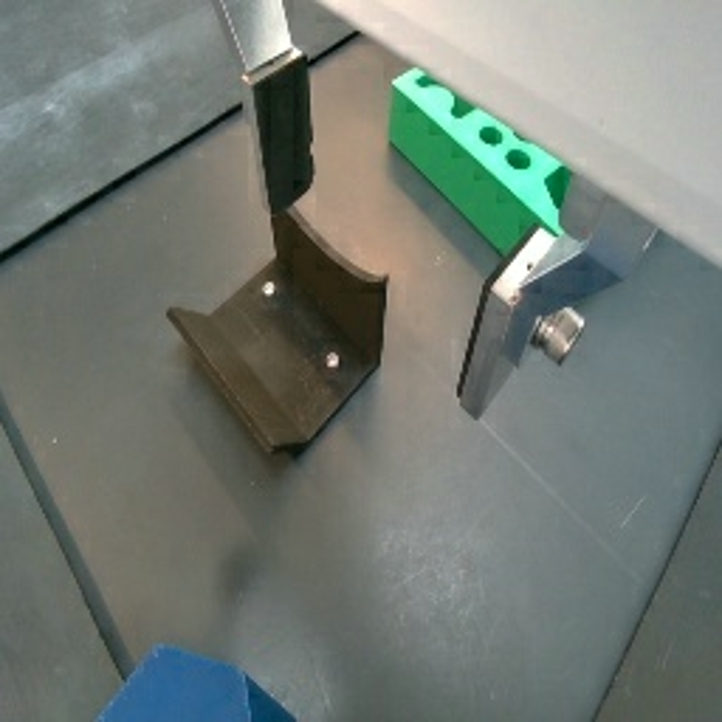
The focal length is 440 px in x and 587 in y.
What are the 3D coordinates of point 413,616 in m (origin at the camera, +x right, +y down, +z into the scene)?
(0.036, 0.115, 0.264)

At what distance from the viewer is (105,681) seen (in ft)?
0.76

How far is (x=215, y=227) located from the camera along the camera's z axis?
405 millimetres

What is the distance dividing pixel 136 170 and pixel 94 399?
19.7cm

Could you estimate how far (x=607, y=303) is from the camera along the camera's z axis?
1.216 ft

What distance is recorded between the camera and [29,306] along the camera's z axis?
36.4 centimetres

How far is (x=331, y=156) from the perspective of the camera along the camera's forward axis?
0.45 metres

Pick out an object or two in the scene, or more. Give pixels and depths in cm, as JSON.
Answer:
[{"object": "board", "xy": [478, 156], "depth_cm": 37.4}]

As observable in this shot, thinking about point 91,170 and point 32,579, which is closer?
point 32,579

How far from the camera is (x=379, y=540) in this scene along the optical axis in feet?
0.93

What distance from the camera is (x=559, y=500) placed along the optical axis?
0.970 feet

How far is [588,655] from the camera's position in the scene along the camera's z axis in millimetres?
255

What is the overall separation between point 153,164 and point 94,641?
339mm

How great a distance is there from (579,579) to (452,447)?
3.91 inches

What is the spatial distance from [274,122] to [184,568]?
22.2cm

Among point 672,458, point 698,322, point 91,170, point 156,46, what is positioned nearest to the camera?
point 672,458

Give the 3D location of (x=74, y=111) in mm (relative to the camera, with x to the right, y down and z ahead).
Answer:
(-261, -176, 409)

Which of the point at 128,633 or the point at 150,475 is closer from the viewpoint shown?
the point at 128,633
